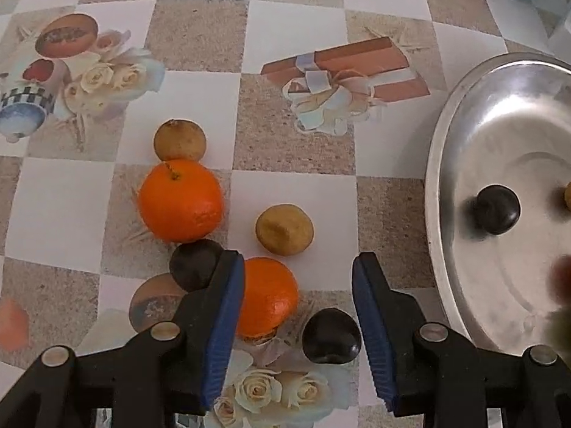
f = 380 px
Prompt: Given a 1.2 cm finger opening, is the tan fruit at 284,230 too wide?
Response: yes

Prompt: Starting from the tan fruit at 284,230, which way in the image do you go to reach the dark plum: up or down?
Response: down

